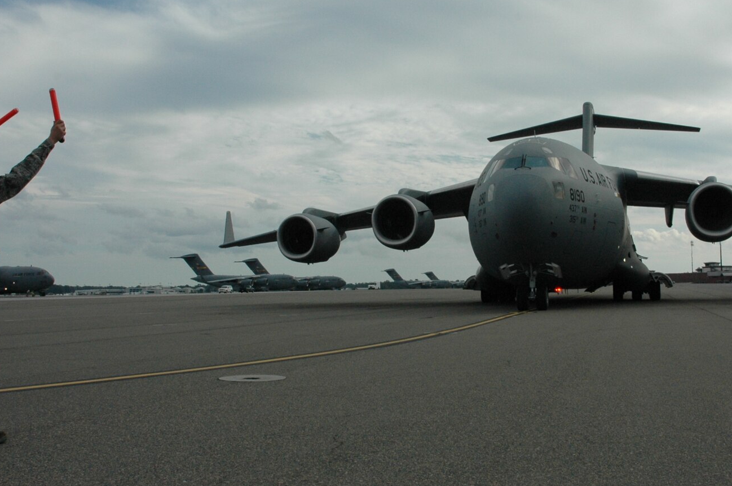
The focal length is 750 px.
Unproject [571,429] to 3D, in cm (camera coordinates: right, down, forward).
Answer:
(120, 109, 429)

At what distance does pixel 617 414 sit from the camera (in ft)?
15.4

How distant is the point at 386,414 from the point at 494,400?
888 millimetres

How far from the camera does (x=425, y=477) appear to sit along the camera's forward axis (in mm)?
3386

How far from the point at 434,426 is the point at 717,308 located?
622 inches

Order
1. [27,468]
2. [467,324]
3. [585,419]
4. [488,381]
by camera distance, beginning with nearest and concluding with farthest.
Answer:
[27,468]
[585,419]
[488,381]
[467,324]

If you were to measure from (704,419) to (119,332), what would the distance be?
35.2ft

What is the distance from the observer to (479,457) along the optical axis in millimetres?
3719

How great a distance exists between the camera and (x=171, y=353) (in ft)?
29.8

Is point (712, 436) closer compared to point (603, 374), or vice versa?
point (712, 436)

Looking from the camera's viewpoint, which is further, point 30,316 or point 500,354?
point 30,316

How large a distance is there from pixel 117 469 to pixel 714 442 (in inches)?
119

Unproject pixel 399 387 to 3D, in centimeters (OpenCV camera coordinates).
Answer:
(27, 115, 595)

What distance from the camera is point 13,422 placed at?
4.93m

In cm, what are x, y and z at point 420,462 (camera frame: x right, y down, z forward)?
(27, 107, 366)

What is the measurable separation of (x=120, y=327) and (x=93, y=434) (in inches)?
414

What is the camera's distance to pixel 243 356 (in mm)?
8670

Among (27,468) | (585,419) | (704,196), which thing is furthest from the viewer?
(704,196)

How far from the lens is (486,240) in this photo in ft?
54.1

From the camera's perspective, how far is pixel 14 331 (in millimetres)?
13647

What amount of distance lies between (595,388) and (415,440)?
7.27 feet

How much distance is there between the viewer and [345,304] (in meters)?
26.4
